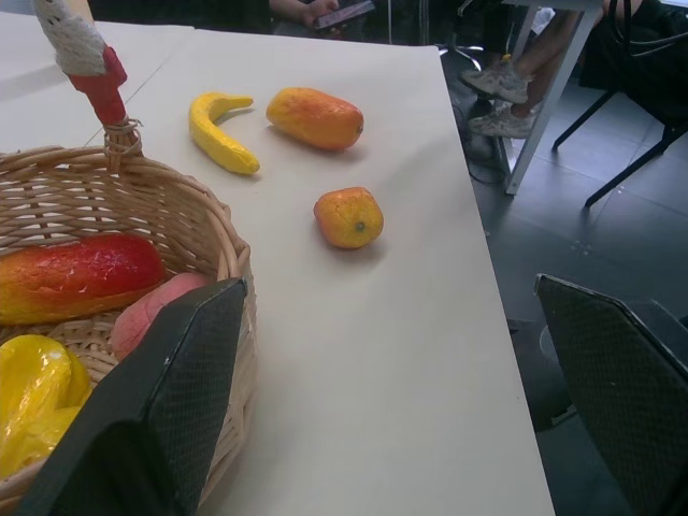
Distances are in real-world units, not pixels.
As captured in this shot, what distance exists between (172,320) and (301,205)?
12.98 inches

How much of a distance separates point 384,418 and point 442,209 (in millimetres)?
219

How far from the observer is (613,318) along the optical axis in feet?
0.24

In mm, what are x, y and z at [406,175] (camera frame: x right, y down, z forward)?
(65, -87, 441)

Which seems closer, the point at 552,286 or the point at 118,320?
the point at 552,286

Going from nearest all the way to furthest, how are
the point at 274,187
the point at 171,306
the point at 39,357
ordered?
the point at 171,306, the point at 39,357, the point at 274,187

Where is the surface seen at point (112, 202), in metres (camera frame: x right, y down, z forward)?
(-0.153, -0.038, 0.280)

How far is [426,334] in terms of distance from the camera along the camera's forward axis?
0.998 feet

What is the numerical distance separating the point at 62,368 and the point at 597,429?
0.24m

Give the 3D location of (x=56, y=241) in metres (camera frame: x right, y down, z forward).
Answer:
(-0.193, -0.012, 0.284)

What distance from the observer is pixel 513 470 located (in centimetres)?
24.2

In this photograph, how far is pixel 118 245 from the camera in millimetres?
275

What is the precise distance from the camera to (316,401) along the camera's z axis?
0.26 meters

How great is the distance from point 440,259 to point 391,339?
0.312 ft

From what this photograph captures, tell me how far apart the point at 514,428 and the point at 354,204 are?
189 mm

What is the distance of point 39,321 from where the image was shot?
26.4 centimetres

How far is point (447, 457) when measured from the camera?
24.5 cm

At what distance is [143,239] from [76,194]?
0.159 ft

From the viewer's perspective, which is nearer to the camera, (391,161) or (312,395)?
(312,395)

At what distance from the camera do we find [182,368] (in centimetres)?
6.5

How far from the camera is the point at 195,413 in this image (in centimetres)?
6.8

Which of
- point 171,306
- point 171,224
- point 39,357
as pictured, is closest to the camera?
point 171,306

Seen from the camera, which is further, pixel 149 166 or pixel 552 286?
pixel 149 166
